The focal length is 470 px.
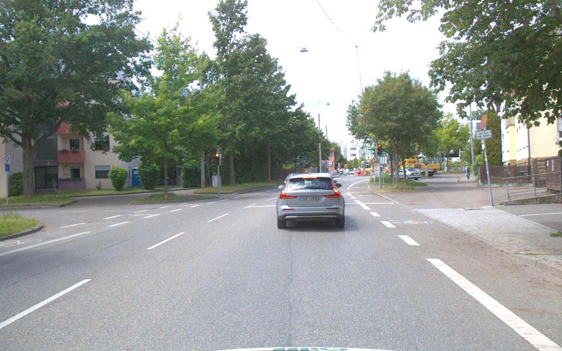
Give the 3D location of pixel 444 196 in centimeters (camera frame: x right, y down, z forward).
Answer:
(840, 120, 2495)

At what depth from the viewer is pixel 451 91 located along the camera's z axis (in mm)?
10618

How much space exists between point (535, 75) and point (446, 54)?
2.28 metres

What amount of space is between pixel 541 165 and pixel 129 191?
114ft

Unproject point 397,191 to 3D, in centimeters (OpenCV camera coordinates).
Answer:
(734, 115, 3104)

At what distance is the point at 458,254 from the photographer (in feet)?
29.9

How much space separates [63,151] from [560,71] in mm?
46688

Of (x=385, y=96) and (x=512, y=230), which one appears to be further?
(x=385, y=96)

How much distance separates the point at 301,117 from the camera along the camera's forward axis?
57.4 metres

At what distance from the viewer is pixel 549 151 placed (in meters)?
29.0

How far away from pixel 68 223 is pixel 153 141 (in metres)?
12.8

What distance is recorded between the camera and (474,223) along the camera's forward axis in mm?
13966

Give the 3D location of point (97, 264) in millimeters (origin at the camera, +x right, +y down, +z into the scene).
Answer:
(-3447, 1609, 8655)

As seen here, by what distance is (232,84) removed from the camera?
155 feet

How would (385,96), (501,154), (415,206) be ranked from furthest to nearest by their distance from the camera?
(501,154) > (385,96) > (415,206)

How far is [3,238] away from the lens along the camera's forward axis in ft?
43.5

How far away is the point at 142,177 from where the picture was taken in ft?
154

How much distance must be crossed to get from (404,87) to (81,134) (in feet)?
93.0

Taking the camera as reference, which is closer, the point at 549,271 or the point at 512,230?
the point at 549,271

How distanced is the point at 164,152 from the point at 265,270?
24787 millimetres

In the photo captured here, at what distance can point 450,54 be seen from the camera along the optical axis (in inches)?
429

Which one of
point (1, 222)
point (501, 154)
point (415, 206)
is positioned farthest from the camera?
point (501, 154)

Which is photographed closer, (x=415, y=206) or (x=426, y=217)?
(x=426, y=217)
